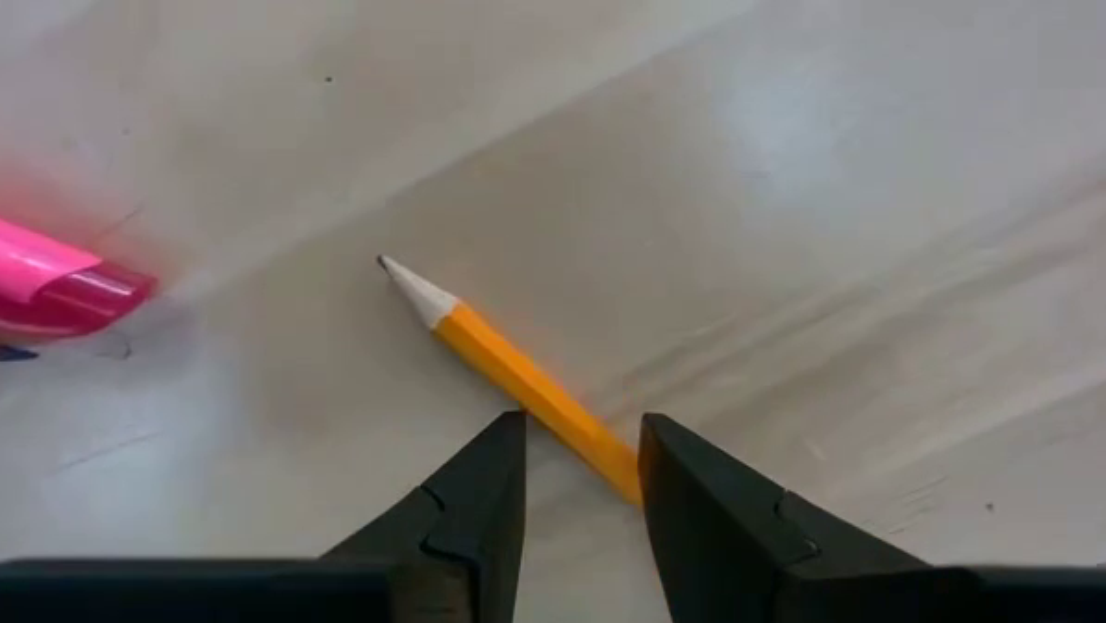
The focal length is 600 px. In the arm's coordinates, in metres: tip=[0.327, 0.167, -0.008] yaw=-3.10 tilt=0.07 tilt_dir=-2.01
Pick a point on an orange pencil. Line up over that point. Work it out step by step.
Orange pencil: pixel (519, 375)
Where the gripper would land: (592, 440)
Gap right in the picture ≈ -0.013 m
Gap up in the picture ≈ 0.014 m
Picture right, in the arm's axes = (cos(yaw), sin(yaw)) = (cos(-3.10), sin(-3.10)) = (-0.999, -0.042)
Picture up, in the arm's axes = (-sin(yaw), cos(yaw)) = (0.042, -0.999)
Move = gap right * picture right + gap up * picture up = -0.013 * (-0.999, -0.042) + 0.014 * (0.042, -0.999) = (0.014, -0.013) m
Goal = tip + move = (0.327, 0.167) + (0.014, -0.013) = (0.341, 0.154) m
Length of the move = sqrt(0.014^2 + (-0.013)^2) = 0.019 m
Lined up to begin with (within 0.02 m)? 0.019 < 0.02, so yes
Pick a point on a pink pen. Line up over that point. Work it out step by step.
Pink pen: pixel (19, 279)
Where the gripper would land: (592, 440)
Gap right in the picture ≈ -0.090 m
Gap up in the picture ≈ 0.033 m
Picture right, in the arm's axes = (cos(yaw), sin(yaw)) = (cos(-3.10), sin(-3.10)) = (-0.999, -0.042)
Picture up, in the arm's axes = (-sin(yaw), cos(yaw)) = (0.042, -0.999)
Move = gap right * picture right + gap up * picture up = -0.090 * (-0.999, -0.042) + 0.033 * (0.042, -0.999) = (0.091, -0.029) m
Goal = tip + move = (0.327, 0.167) + (0.091, -0.029) = (0.418, 0.138) m
Length of the move = sqrt(0.091^2 + (-0.029)^2) = 0.096 m
Lined up to begin with (within 0.02 m)? 0.096 >= 0.02, so no
